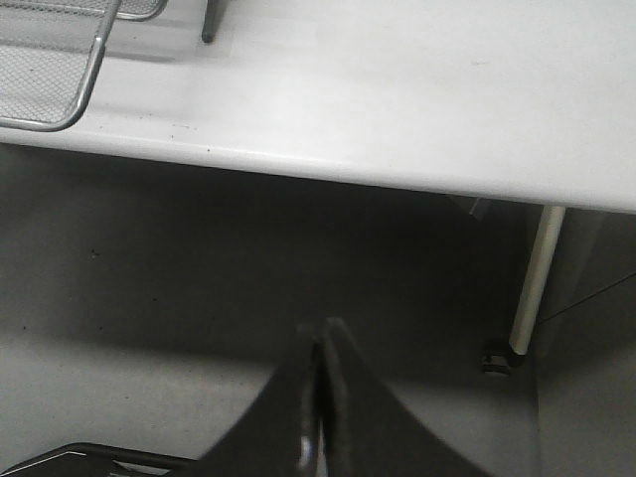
The depth of the spot at pixel (x=294, y=455) is 64 millimeters.
The spot at pixel (x=431, y=260) is at a depth of 1055 millimeters.
distance from the spot at pixel (x=46, y=460) to the spot at pixel (x=394, y=268) is roughly 725 millimeters
As the crow flies, the spot at pixel (x=585, y=294) to the spot at pixel (x=294, y=455) is 768 millimeters.
Of the spot at pixel (x=585, y=294) and the spot at pixel (x=394, y=268), the more remote from the camera is the spot at pixel (x=394, y=268).
The segment joining the spot at pixel (x=431, y=260) and the spot at pixel (x=52, y=299) has a length of 785 millimeters.
Relative to the camera, the spot at pixel (x=46, y=460) sits at a depth of 828 millimeters.
